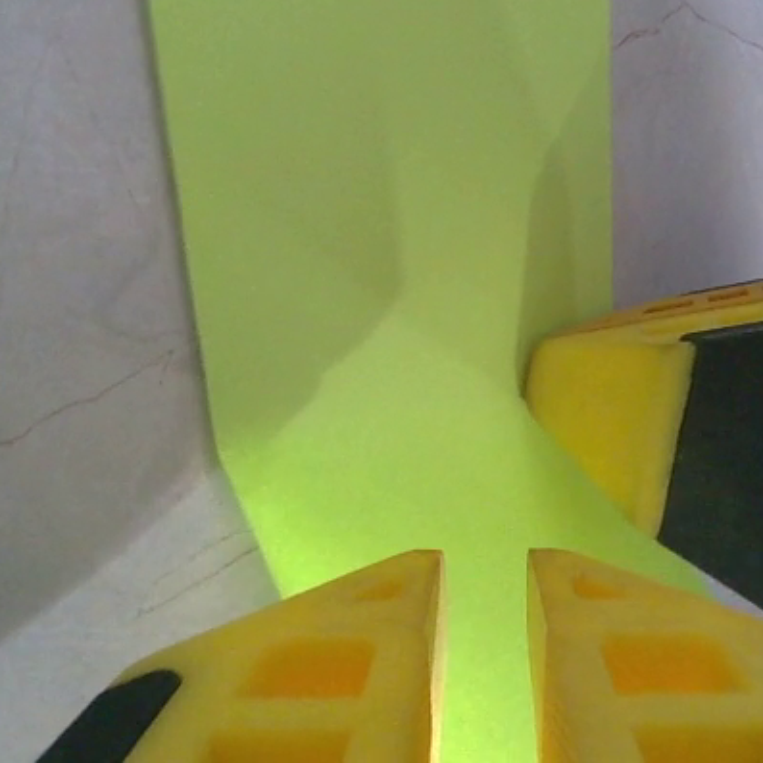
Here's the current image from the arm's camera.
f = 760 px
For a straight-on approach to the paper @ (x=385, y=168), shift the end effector 1.6 centimeters to the left and 3.9 centimeters up.
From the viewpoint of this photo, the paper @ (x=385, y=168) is 12.1 centimeters away.
